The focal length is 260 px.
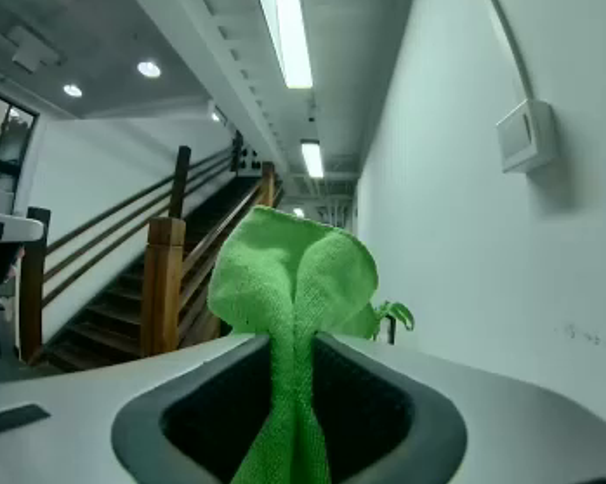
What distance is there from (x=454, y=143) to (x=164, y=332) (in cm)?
157.4

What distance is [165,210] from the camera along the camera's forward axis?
3.45 metres

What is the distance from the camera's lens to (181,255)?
146.0cm

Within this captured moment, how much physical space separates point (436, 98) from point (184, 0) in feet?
4.48

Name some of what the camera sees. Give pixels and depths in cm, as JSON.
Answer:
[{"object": "cloth", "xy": [290, 340], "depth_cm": 10.9}]

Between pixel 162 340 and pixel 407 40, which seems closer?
pixel 407 40

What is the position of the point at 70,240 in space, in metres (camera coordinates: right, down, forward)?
(-2.152, 0.044, 1.953)

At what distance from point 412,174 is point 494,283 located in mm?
686

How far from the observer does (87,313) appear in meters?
2.04

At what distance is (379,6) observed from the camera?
115.3 centimetres

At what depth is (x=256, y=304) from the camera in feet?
0.39

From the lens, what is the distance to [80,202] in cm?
203.1

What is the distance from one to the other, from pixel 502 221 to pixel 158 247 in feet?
4.91

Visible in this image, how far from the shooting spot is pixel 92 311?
6.666ft

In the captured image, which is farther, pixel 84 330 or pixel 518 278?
pixel 84 330

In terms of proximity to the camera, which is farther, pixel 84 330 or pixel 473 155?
pixel 84 330

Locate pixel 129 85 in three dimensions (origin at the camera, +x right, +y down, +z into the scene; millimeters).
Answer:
(-1944, -1690, 2260)

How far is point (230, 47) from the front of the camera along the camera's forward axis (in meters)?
1.56
